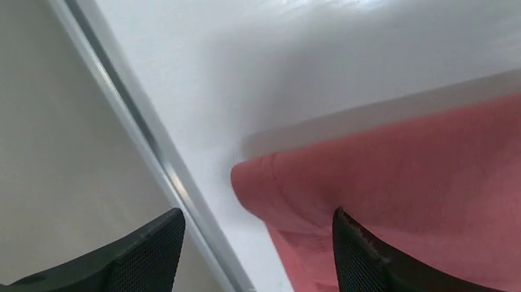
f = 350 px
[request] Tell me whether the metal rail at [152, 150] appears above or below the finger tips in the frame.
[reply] In the frame, the metal rail at [152, 150] is above the finger tips.
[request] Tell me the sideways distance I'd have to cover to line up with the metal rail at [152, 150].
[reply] For the metal rail at [152, 150]: 6.3 cm to the left.
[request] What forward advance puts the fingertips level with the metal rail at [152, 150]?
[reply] Close to 6.0 cm.
